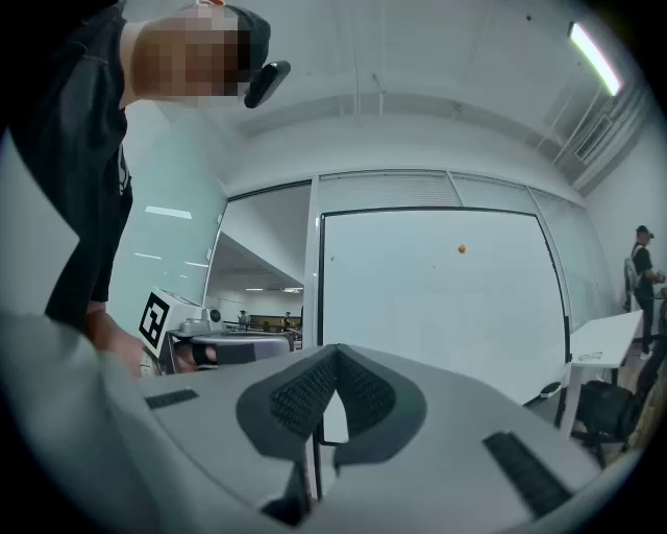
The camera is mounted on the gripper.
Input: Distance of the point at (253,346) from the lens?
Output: The depth is 0.13 m.
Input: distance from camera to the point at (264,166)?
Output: Roughly 1.35 m from the viewpoint.
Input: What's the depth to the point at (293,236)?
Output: It's about 2.54 m away.
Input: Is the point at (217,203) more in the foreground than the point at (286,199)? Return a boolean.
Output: True
